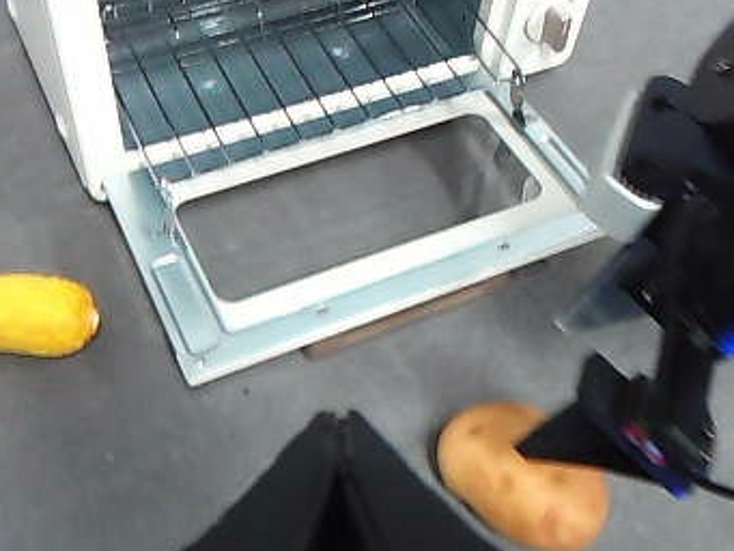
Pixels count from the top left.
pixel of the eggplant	no eggplant in this image
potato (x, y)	519,474
